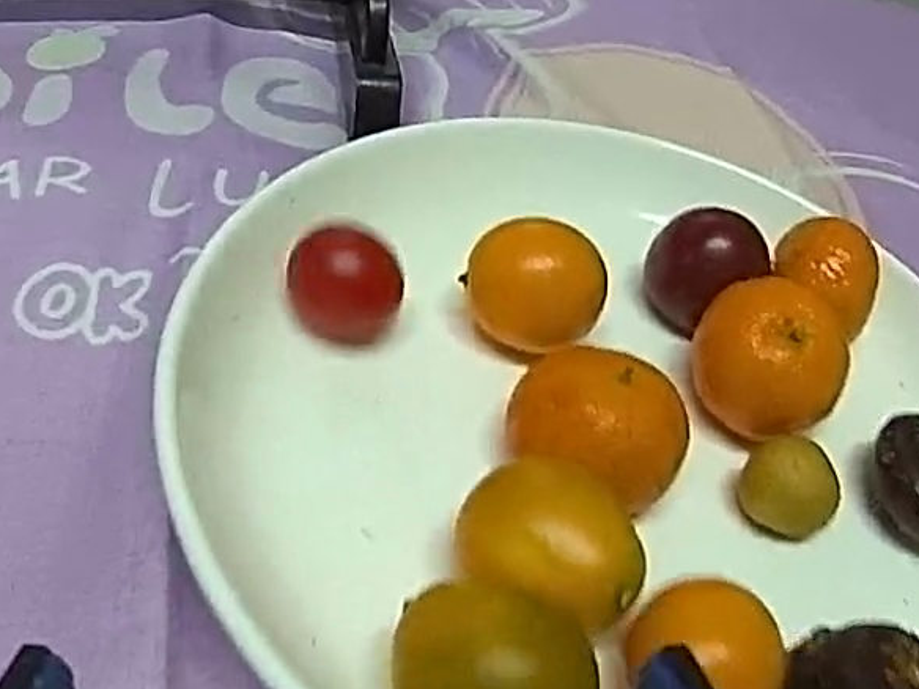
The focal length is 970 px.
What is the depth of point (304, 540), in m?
0.22
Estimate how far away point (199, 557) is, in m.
0.18
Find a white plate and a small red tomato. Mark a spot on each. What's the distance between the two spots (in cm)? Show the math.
White plate: pixel (318, 467), depth ≈ 23.5 cm
Small red tomato: pixel (345, 276), depth ≈ 24.8 cm
Difference across the image ≈ 4.9 cm
Depth difference = 24.8 - 23.5 = 1.3 cm
Total distance = sqrt(difference across the image^2 + depth difference^2) = sqrt(4.9^2 + 1.3^2) = 5.1 cm
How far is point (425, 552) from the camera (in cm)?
22.4
